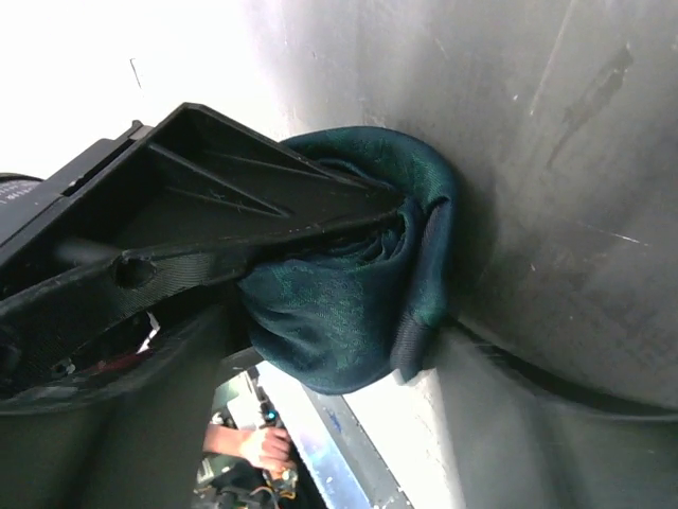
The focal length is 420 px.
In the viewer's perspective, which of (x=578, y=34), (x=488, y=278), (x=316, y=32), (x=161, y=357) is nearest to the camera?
(x=578, y=34)

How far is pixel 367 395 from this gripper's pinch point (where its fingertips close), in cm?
14.5

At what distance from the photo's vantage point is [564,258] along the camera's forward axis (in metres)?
0.093

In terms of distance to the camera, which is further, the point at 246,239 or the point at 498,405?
the point at 246,239

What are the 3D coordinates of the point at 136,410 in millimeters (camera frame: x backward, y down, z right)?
(-79, 29, -39)

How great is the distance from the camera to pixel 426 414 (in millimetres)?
198

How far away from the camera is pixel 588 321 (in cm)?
9.4

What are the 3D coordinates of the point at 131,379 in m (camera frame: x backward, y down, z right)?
(-0.083, 0.024, -0.042)

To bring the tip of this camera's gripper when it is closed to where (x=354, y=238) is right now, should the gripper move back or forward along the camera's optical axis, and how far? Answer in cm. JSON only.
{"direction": "back", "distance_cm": 3.0}

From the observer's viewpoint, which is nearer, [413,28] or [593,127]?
[593,127]

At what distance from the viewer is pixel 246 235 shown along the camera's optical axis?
113 millimetres

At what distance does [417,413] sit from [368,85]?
0.510ft

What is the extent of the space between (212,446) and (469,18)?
1040 mm

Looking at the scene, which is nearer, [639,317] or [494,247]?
[639,317]

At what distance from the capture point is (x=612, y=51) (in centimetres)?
6.8

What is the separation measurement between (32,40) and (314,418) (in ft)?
2.344

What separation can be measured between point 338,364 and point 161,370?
0.050 meters

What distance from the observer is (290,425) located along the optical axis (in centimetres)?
75.6

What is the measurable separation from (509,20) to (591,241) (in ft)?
0.156

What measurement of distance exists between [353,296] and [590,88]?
0.067 meters

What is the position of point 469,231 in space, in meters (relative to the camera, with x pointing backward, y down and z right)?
(-0.118, -0.008, 0.037)

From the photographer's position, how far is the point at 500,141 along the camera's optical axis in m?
0.096

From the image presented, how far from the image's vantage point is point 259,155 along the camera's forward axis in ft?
0.444

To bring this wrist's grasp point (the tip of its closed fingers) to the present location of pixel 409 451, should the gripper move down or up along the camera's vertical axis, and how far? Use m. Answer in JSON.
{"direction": "down", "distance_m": 0.094}

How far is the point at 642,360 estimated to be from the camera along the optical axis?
8.6 centimetres

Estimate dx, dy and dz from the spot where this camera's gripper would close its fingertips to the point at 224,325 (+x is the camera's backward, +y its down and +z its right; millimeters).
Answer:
(10, 2, -35)

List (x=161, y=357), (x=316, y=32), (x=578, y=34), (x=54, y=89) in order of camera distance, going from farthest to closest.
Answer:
(x=54, y=89)
(x=316, y=32)
(x=161, y=357)
(x=578, y=34)
